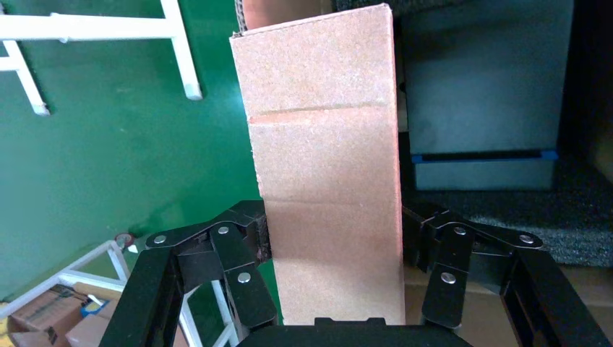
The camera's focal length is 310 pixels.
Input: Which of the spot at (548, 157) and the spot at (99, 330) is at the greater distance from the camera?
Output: spot at (99, 330)
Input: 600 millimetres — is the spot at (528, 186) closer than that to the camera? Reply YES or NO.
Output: YES
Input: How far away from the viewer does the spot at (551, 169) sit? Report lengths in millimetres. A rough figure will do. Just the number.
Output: 421
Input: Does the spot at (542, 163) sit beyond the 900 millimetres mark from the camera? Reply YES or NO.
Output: NO
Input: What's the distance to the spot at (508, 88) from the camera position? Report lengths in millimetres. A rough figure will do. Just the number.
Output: 415
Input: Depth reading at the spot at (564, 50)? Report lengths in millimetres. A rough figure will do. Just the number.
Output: 384
